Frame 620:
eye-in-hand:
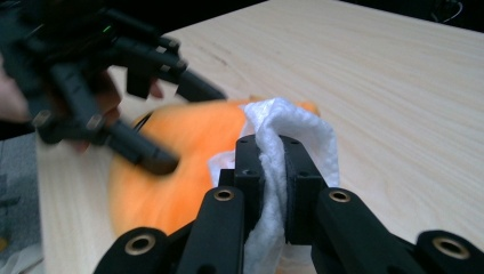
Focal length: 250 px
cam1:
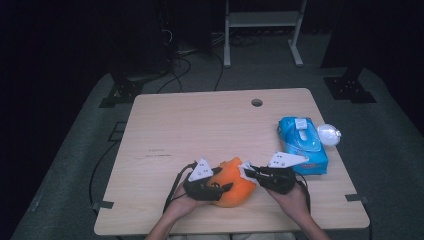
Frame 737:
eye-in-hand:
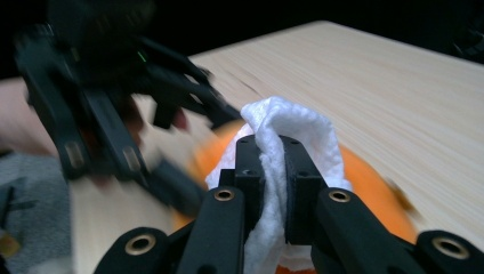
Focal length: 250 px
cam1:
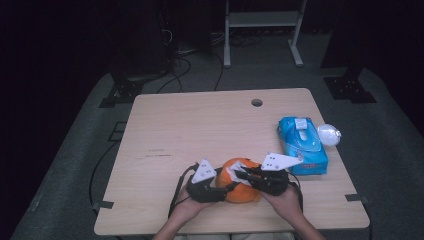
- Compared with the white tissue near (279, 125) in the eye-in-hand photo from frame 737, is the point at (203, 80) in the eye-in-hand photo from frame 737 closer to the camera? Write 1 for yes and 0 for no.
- 0
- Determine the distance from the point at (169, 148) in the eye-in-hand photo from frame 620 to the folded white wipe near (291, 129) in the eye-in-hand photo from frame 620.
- roughly 66 mm
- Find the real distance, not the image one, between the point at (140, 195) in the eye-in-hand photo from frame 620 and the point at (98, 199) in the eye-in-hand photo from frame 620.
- roughly 138 mm
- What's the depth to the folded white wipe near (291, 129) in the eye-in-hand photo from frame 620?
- roughly 116 mm
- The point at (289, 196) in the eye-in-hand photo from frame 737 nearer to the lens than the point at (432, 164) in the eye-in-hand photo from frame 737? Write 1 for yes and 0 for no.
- 1
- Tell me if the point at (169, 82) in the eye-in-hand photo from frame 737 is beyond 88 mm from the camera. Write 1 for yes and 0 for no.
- 1
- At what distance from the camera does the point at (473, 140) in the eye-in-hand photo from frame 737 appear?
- roughly 269 mm
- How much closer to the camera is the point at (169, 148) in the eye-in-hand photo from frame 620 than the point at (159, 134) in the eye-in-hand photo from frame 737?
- 185 mm
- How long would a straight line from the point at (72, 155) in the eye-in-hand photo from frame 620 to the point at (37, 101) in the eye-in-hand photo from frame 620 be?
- roughly 160 mm
